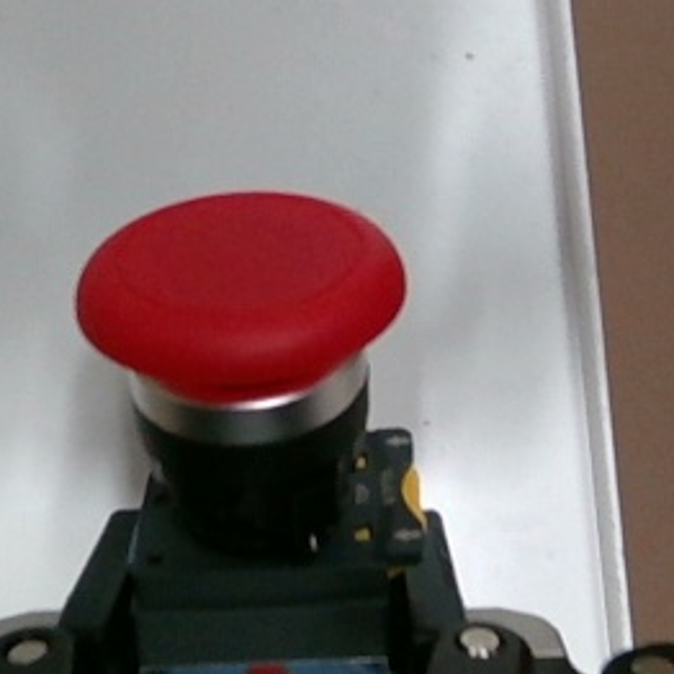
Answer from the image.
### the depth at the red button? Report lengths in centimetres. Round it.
About 11 cm.

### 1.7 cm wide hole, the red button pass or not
Nope

